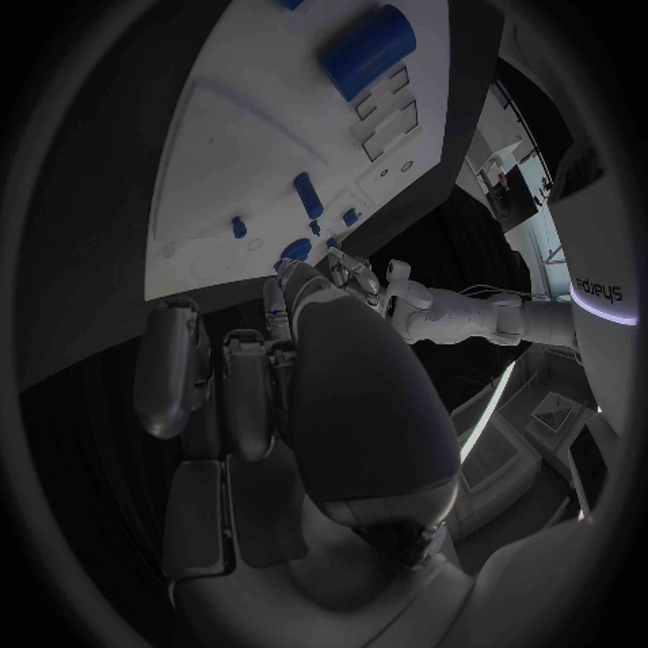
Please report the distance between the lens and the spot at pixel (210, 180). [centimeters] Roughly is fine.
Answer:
The depth is 10 cm.
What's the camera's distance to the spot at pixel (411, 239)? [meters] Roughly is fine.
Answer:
Roughly 1.07 m.
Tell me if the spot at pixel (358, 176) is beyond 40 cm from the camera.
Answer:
nope
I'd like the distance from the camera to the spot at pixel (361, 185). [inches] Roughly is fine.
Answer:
Maybe 9 in.
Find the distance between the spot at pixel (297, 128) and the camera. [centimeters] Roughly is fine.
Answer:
Somewhere near 12 cm.
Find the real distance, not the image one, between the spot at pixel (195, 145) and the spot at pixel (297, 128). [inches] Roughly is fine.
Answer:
Roughly 3 in in a straight line.
